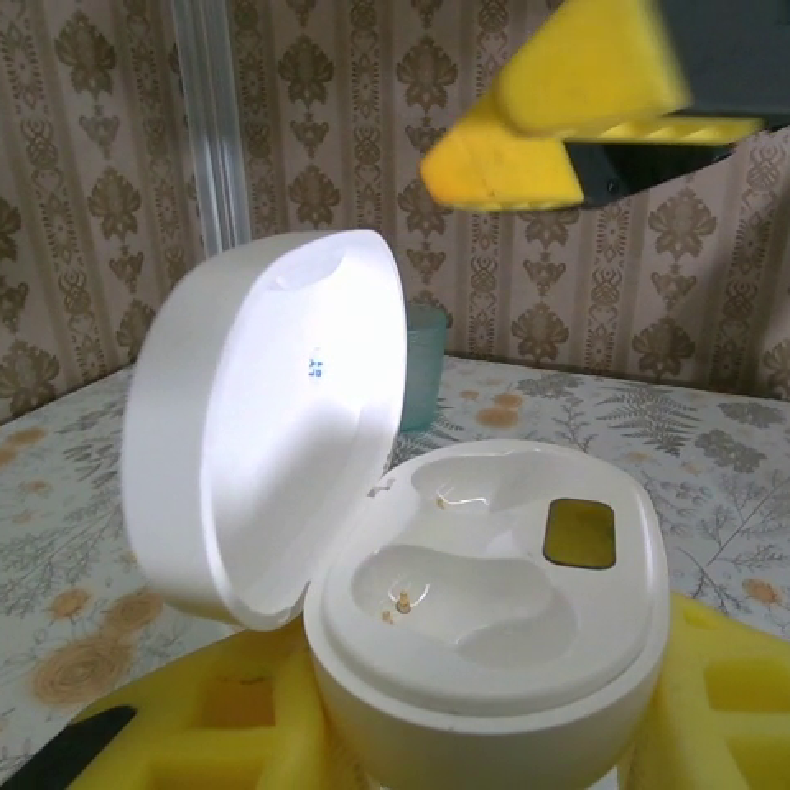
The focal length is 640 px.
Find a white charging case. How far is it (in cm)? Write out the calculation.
Position in the image: (484, 659)
Opposite edges: (160, 311), (621, 751)
Size in the image = √((621 - 160)² + (751 - 311)²) = 637 px
Real size ≈ 5.9 cm
Distance = focal length · real size / size in the image = 640 · 5.9 / 637 = 5.9 cm
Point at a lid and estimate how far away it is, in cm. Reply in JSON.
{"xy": [269, 382], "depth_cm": 7.7}
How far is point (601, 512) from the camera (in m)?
0.08
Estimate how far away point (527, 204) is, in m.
0.24
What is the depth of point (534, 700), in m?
0.06
